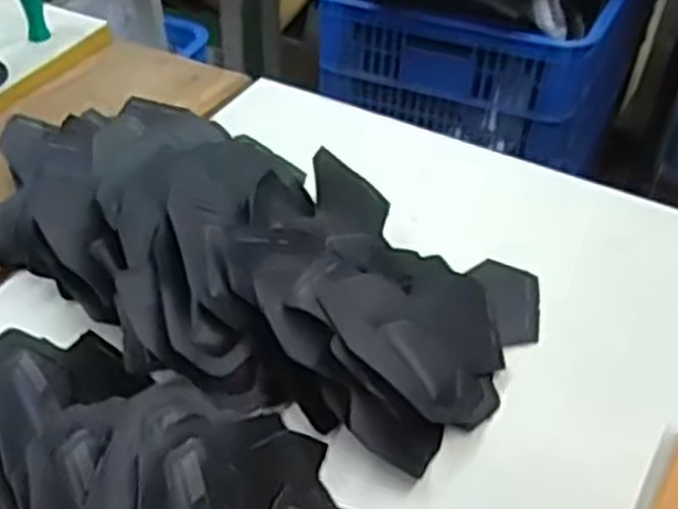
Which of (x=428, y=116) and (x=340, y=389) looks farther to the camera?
(x=428, y=116)

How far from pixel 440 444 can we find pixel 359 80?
1.060 metres

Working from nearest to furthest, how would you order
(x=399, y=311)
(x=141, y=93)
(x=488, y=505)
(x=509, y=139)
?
(x=488, y=505), (x=399, y=311), (x=141, y=93), (x=509, y=139)

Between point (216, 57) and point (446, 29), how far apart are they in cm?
80.0

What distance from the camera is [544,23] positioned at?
1276 mm

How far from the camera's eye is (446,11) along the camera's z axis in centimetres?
123.4

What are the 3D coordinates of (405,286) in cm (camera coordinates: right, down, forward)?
(3.9, 1.9, 48.8)

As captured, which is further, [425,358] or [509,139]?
[509,139]

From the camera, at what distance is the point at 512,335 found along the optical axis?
0.509 metres

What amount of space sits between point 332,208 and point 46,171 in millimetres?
194

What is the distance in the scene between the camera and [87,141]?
56.3cm

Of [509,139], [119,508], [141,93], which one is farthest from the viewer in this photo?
[509,139]

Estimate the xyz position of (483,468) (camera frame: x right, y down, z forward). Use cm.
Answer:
(7.7, 11.5, 44.3)

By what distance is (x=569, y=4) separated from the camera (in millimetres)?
1268

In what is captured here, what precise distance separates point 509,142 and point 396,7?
0.910 feet

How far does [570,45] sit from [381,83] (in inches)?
12.38

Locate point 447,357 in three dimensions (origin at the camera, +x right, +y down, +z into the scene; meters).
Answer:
(0.061, 0.058, 0.467)

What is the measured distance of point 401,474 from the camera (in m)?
0.432

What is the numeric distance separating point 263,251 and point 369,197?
11.8cm

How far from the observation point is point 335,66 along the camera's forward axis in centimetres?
143.6

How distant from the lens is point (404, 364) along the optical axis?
0.447 meters

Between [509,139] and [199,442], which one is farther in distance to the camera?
[509,139]

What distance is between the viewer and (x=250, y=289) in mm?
450
